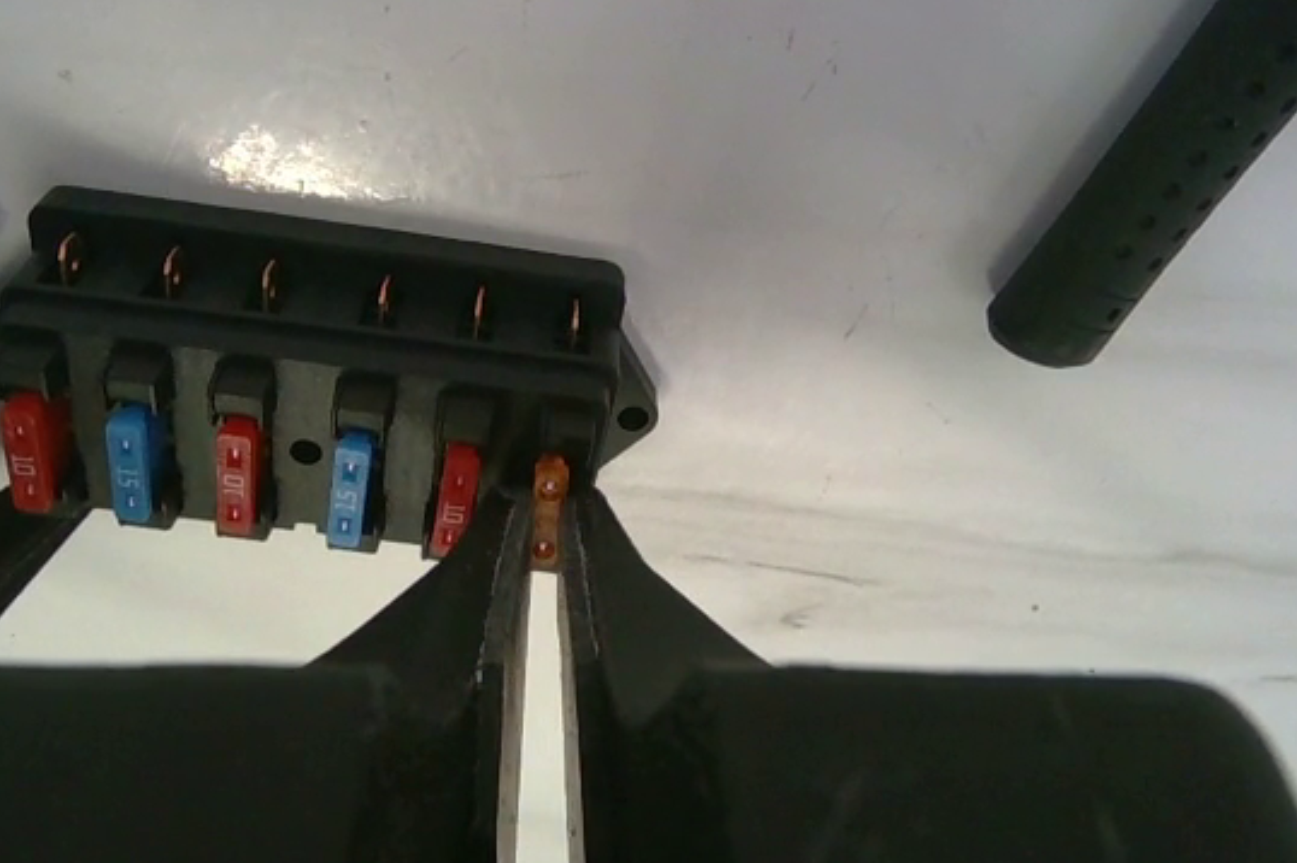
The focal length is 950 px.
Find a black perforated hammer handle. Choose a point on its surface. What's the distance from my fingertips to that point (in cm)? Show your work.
Where the fingertips would meet: at (525, 504), depth ≈ 14.9 cm
Black perforated hammer handle: at (1254, 59), depth ≈ 12.6 cm
Ahead = object depth - fingertip depth = 12.6 - 14.9 = -2.3 cm
Right of the fingertips ≈ 9.9 cm
Down from the fingertips ≈ -6.2 cm
Total distance = √(ahead² + right² + down²) = √((-2.3)² + 9.9² + (-6.2)²) = 11.9 cm
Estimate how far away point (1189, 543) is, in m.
0.197
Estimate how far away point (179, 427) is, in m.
0.153
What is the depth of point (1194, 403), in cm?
17.5
